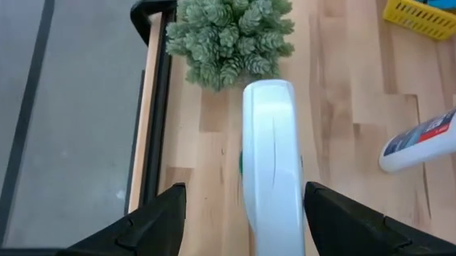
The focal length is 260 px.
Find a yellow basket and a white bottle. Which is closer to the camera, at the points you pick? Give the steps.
Yellow basket: pixel (438, 23), depth ≈ 34.9 cm
White bottle: pixel (447, 134), depth ≈ 22.2 cm
Compare the depths: 22.2 < 34.9
Closer: white bottle
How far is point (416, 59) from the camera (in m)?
0.378
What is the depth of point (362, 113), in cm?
37.2
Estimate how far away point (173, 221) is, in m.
0.086
